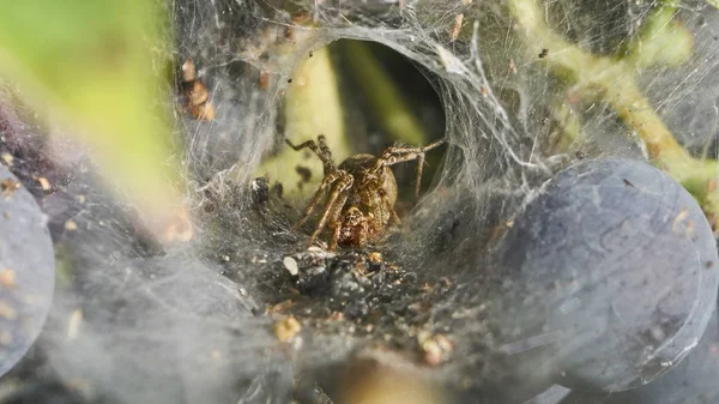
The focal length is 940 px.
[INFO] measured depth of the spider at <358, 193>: 8.5 centimetres
